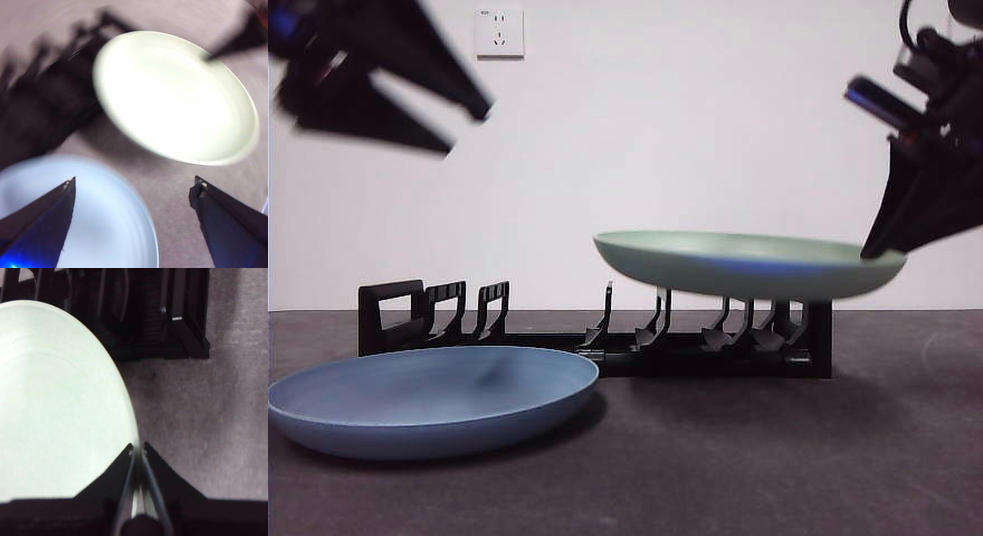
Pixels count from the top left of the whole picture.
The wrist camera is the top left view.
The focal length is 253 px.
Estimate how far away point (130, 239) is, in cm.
29.0
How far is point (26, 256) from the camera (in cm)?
8.2
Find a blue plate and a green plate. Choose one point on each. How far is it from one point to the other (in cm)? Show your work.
Blue plate: at (108, 223), depth ≈ 29.7 cm
Green plate: at (175, 97), depth ≈ 34.3 cm
Gap in the image plane ≈ 17.7 cm
Depth gap = 34.3 − 29.7 = 4.6 cm
Straight-line distance = √(gap in the image plane² + depth gap²) = √(17.7² + 4.6²) = 18.3 cm
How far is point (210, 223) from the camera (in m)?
0.108
